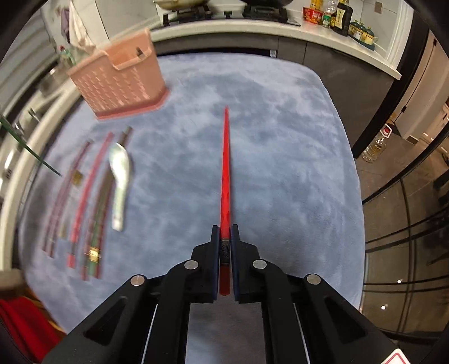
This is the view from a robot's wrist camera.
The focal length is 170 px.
- What's the distance between the red chopstick near column 226, row 174 and the blue cloth near column 280, row 156? Give it in centimeters. Number only.
= 7.6
- Is the distance from the camera to the red chopstick near column 226, row 174 smaller than the distance from the camera to the spoon near column 120, row 178? Yes or no?
= yes
- camera to the blue cloth near column 280, row 156 distance pls
Give it in centimeters. Number only.
= 20.2
- For this image, determine the depth of the spot at pixel column 88, row 234. Give it in centimeters. Number only.
= 18.2
- The spot at pixel column 269, row 226 is it farther from camera than the spot at pixel column 258, row 103? Yes or no?
= no
- For this image, is the camera closer to the spot at pixel column 103, row 142 or not, when compared with the spot at pixel column 257, row 162? Yes or no?
= no
